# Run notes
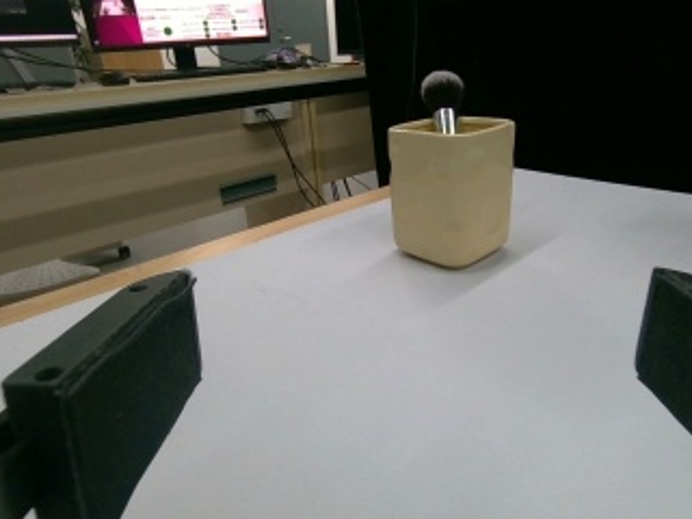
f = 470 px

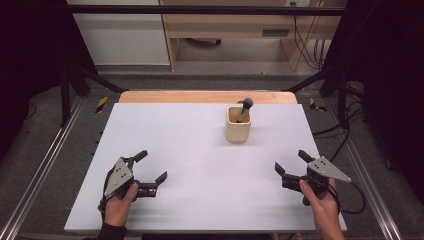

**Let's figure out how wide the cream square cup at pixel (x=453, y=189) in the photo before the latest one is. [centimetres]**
9.9 cm.

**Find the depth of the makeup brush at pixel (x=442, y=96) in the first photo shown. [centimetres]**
40.3 cm.

